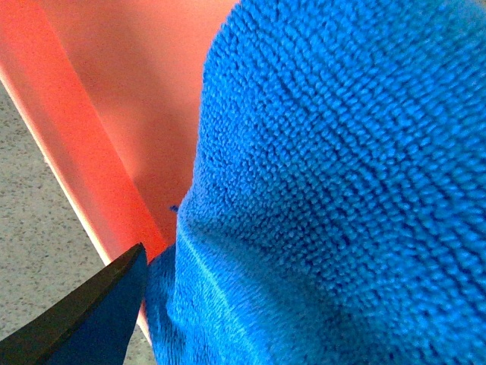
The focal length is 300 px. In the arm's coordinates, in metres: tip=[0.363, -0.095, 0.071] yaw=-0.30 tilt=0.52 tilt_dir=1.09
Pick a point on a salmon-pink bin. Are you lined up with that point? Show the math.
Salmon-pink bin: pixel (99, 115)
Going straight down, the gripper lands at: (266, 254)
Gap right in the image ≈ -0.110 m
Gap up in the image ≈ 0.077 m
Image right, in the arm's axes = (cos(yaw), sin(yaw)) = (cos(-0.30), sin(-0.30)) = (0.955, -0.296)
Image up, in the arm's axes = (-sin(yaw), cos(yaw)) = (0.296, 0.955)
Move = gap right · image right + gap up · image up = -0.110 · (0.955, -0.296) + 0.077 · (0.296, 0.955) = (-0.082, 0.106) m
Target = tip + move = (0.363, -0.095) + (-0.082, 0.106) = (0.281, 0.011) m
Length of the move = √((-0.082)² + 0.106²) = 0.134 m
Lined up (within 0.02 m)? 0.134 ≥ 0.02, so no
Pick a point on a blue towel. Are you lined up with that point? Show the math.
Blue towel: pixel (342, 175)
Going straight down, the gripper lands at: (266, 254)
Gap right in the image ≈ 0.010 m
Gap up in the image ≈ 0.026 m
Image right, in the arm's axes = (cos(yaw), sin(yaw)) = (cos(-0.30), sin(-0.30)) = (0.955, -0.296)
Image up, in the arm's axes = (-sin(yaw), cos(yaw)) = (0.296, 0.955)
Move = gap right · image right + gap up · image up = 0.010 · (0.955, -0.296) + 0.026 · (0.296, 0.955) = (0.017, 0.022) m
Target = tip + move = (0.363, -0.095) + (0.017, 0.022) = (0.380, -0.073) m
Length of the move = √(0.017² + 0.022²) = 0.028 m
Lined up (within 0.02 m)? 0.028 ≥ 0.02, so no
